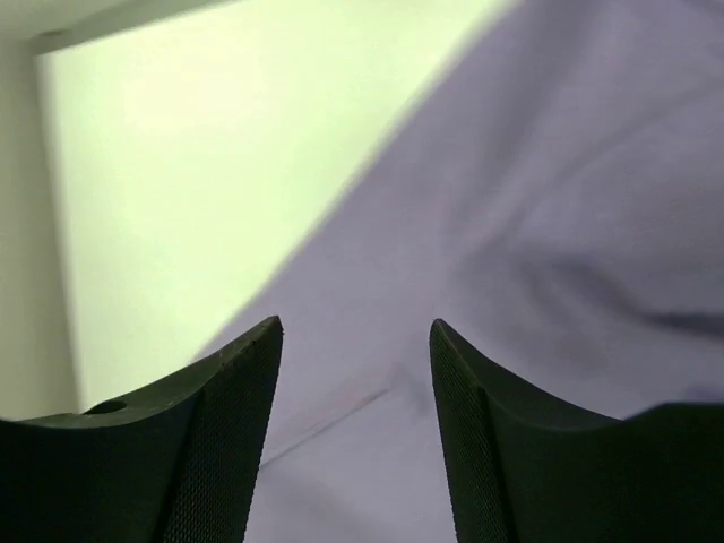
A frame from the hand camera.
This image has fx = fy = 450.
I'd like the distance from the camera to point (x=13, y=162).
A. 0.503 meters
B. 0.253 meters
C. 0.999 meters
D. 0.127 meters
A
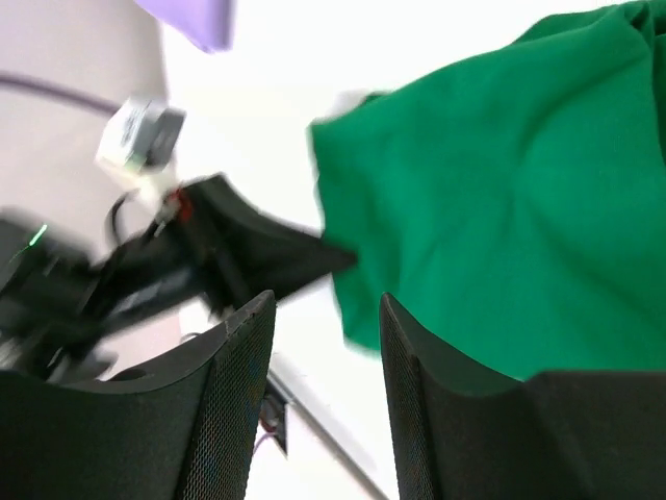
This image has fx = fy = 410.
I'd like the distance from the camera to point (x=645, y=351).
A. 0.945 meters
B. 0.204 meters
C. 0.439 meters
B
